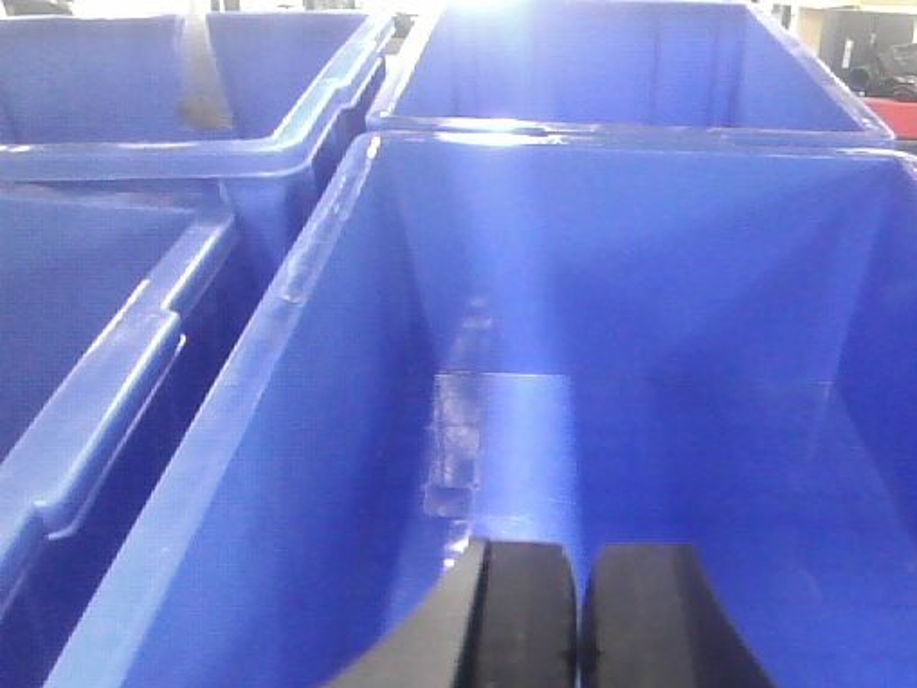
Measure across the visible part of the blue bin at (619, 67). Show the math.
True span ~ 34.4 cm
Opposite edges: (397, 61), (831, 74)
Span in the image = sqrt((831 - 397)**2 + (74 - 61)**2) = 434 px
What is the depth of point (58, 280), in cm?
46.1
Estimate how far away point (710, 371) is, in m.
0.631
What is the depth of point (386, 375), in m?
0.528
